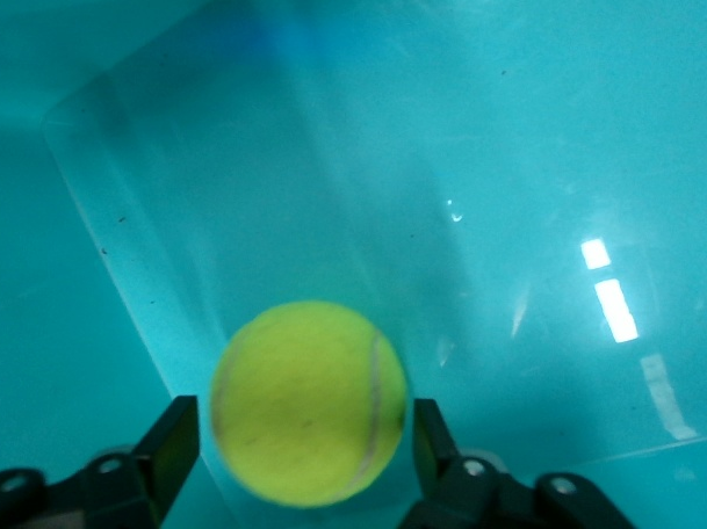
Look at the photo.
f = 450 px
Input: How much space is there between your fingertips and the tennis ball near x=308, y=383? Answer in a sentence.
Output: Distance from the claw tips to the tennis ball near x=308, y=383 is estimated at 29 mm.
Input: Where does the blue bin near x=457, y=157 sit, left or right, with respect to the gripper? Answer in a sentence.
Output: Compared with the jaws, the blue bin near x=457, y=157 is off to the right.
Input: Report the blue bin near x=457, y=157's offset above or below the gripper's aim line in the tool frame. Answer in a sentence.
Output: Aligning the fingers with the blue bin near x=457, y=157, as seen in the wrist camera, takes a vertical move of 93 mm up.
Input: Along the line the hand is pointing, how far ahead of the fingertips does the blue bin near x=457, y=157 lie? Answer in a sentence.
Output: Along the tool axis, the blue bin near x=457, y=157 sits beyond the tool tip by 5 mm.
